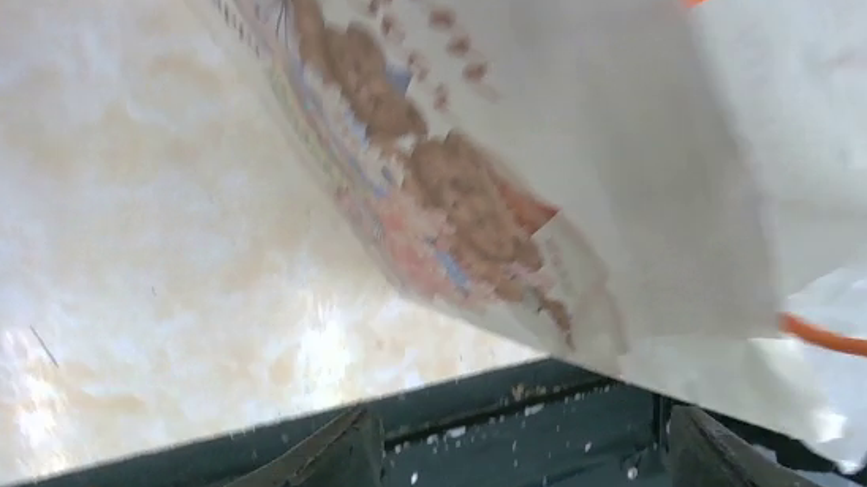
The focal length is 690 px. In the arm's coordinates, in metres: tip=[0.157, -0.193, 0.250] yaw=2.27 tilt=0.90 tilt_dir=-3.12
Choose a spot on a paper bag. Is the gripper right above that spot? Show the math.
Paper bag: at (632, 171)
Going straight down, the gripper lands at: (219, 293)
Error right in the picture ≈ 0.039 m
Error up in the picture ≈ 0.055 m
Picture right, in the arm's axes = (cos(yaw), sin(yaw)) = (cos(2.27), sin(2.27)) = (-0.644, 0.765)
Picture up, in the arm's axes = (-sin(yaw), cos(yaw)) = (-0.765, -0.644)
Move = error right · picture right + error up · picture up = 0.039 · (-0.644, 0.765) + 0.055 · (-0.765, -0.644) = (-0.067, -0.006) m
New position = tip + move = (0.157, -0.193) + (-0.067, -0.006) = (0.090, -0.199) m
Length of the move = √((-0.067)² + (-0.006)²) = 0.067 m
Lined up (within 0.02 m)? 0.067 ≥ 0.02, so no
